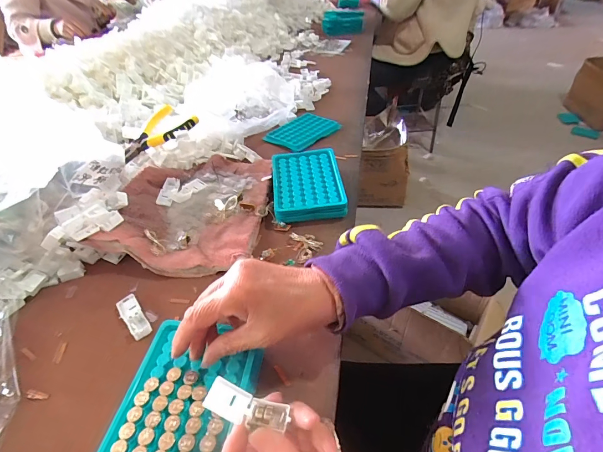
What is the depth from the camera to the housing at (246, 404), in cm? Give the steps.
Opposite edges: (207, 392), (287, 426)
Actual size across the line of sight ≈ 5.6 cm
Size in pixels = √((287 - 207)² + (426 - 392)²) = 87 px
Focal length ≈ 340 px
Distance from the camera = focal length × actual size / size in pixels = 340 × 5.6 / 87 = 21.9 cm
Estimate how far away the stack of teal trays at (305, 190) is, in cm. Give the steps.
Opposite edges: (272, 186), (344, 186)
Actual size across the line of sight ≈ 10.3 cm
Size in pixels = 344 - 272 = 72 px
Distance from the camera = focal length × actual size / size in pixels = 340 × 10.3 / 72 = 48.6 cm
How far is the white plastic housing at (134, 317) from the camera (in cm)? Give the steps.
Opposite edges: (122, 298), (144, 337)
Actual size across the line of sight ≈ 4.7 cm
Size in pixels = √((144 - 122)² + (337 - 298)²) = 45 px
Distance from the camera = focal length × actual size / size in pixels = 340 × 4.7 / 45 = 35.5 cm
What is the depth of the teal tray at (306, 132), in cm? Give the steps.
Opposite edges: (263, 140), (340, 125)
Actual size across the line of sight ≈ 15.2 cm
Size in pixels = √((340 - 263)² + (140 - 125)²) = 78 px
Distance from the camera = focal length × actual size / size in pixels = 340 × 15.2 / 78 = 66.3 cm
